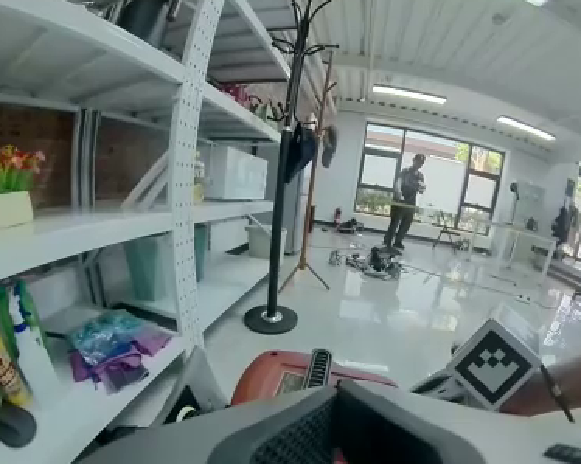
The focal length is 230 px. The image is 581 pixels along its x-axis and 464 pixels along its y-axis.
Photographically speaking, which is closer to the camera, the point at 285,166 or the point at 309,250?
the point at 285,166

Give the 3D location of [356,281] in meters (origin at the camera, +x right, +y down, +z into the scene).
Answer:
(0.563, 0.423, 1.908)

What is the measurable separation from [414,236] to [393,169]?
1468mm

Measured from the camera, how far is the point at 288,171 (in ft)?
3.66

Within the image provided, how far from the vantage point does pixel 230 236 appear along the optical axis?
224.2 cm

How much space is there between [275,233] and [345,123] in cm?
436.5

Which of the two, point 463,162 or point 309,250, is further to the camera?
point 463,162

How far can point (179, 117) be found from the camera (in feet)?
2.12

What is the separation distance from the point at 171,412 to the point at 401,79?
4568 mm

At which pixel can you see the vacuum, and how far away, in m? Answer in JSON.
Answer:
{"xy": [286, 376], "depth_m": 0.300}

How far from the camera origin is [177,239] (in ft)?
2.35

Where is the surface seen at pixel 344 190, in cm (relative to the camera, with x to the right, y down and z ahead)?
(109.2, -89.2, 479.3)

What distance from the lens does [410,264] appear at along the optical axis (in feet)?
8.60

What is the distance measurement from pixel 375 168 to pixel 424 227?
162.2 cm

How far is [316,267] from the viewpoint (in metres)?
2.22

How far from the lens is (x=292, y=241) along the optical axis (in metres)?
2.48

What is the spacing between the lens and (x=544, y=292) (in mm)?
1921

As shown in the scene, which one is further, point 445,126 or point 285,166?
point 445,126
